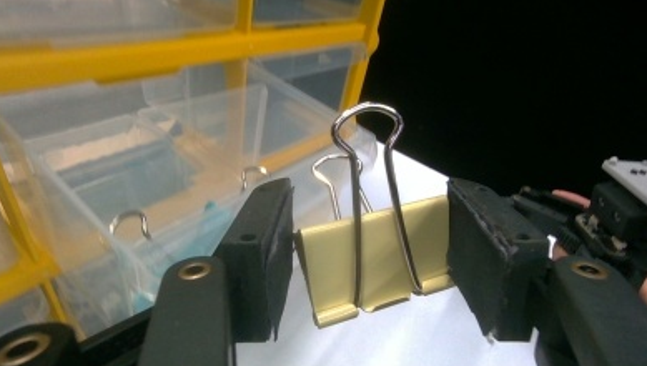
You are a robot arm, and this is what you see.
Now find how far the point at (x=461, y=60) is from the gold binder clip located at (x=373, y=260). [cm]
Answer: Roughly 88.2 centimetres in a straight line.
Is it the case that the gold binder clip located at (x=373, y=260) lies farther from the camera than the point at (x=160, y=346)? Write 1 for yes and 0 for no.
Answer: 1
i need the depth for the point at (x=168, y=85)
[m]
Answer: That's 0.192 metres.
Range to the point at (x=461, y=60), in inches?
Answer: It's about 33.3 inches away.
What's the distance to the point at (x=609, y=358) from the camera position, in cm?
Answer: 4.4 centimetres, roughly.
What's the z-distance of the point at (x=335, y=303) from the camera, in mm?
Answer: I'd estimate 85 millimetres.
